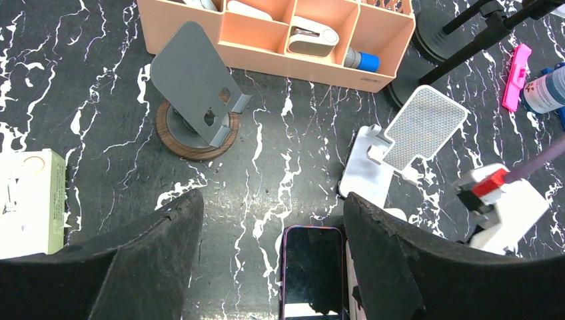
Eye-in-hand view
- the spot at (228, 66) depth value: 37cm
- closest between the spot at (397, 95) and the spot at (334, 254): the spot at (334, 254)
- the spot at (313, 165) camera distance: 37cm
